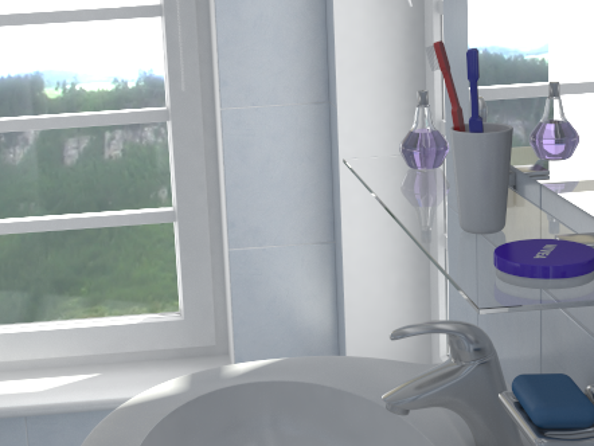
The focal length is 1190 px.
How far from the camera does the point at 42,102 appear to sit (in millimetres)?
2853

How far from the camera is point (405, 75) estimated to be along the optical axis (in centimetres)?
265

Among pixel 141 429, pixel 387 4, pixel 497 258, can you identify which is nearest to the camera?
pixel 497 258

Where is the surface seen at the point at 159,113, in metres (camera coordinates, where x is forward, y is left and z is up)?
(2.89, 0.34, 0.27)

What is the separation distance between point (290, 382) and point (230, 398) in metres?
0.08

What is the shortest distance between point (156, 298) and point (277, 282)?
363mm

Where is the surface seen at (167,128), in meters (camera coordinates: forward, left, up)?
(2.91, 0.32, 0.23)

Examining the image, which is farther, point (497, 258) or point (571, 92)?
point (571, 92)

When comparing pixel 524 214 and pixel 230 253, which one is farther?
pixel 230 253

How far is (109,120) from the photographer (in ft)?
9.45

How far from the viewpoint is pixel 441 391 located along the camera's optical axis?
1257 millimetres

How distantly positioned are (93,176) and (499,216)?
191 centimetres

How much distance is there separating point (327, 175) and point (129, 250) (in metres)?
0.55

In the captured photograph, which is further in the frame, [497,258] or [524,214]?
[524,214]

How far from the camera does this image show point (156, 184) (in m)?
2.94

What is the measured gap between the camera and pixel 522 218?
3.93 feet

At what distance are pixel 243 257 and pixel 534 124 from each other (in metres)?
1.57

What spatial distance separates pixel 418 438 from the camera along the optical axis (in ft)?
4.50

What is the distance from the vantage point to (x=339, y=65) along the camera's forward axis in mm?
2620

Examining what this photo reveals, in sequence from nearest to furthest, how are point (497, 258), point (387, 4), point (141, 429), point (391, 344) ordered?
point (497, 258) → point (141, 429) → point (387, 4) → point (391, 344)

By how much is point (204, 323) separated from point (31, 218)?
0.51 metres

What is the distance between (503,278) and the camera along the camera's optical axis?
1.00m

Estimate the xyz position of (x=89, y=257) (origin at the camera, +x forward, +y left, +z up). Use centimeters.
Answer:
(296, 52, -9)
